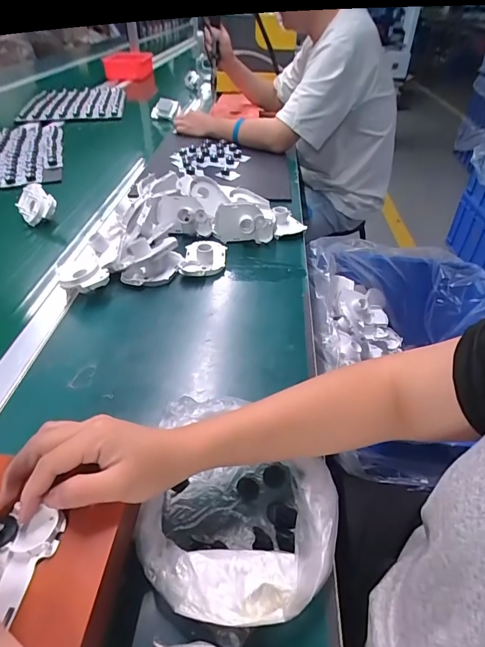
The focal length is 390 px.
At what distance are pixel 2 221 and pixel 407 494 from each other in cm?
97.1

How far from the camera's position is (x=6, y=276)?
943 millimetres

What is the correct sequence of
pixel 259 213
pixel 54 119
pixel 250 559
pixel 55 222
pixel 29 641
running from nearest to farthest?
pixel 29 641 < pixel 250 559 < pixel 259 213 < pixel 55 222 < pixel 54 119

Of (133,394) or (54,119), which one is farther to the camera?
(54,119)

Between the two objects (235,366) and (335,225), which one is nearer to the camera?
(235,366)

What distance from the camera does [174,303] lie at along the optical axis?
0.574 meters

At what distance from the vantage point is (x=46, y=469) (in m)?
0.264

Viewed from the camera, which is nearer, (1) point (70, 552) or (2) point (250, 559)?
(1) point (70, 552)

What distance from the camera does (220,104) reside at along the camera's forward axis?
124.0cm

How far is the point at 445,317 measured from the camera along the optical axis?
914mm

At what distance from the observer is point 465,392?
286 mm

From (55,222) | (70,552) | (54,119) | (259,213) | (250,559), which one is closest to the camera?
(70,552)

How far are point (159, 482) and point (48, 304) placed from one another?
0.371 metres

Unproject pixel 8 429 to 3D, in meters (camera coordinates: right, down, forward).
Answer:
(-0.247, 0.112, 0.413)

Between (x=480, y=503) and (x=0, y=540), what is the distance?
30.6 centimetres

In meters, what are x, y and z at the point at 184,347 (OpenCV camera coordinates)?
(-0.074, 0.031, 0.505)

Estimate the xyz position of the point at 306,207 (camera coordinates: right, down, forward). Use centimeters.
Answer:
(19.3, -35.4, 119.0)

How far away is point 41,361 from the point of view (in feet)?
1.538

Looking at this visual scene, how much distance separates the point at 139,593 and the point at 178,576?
0.203 feet

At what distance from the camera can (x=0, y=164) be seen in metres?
0.897

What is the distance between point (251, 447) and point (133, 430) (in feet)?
0.323

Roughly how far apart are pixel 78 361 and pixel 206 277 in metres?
0.230

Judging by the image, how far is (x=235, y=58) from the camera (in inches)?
44.61
